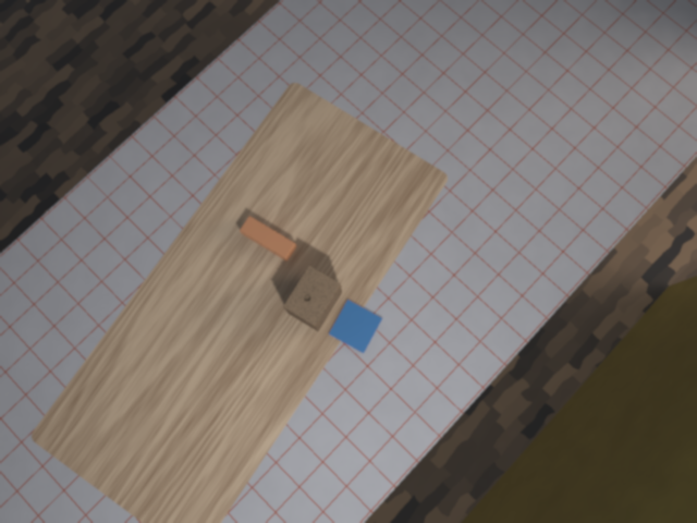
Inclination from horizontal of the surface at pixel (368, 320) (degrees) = 0
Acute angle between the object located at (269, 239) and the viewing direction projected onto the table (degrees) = 55
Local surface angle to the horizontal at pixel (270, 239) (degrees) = 0
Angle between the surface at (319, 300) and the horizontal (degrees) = 0
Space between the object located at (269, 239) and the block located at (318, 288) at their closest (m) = 0.039
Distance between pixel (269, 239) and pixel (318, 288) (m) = 0.109
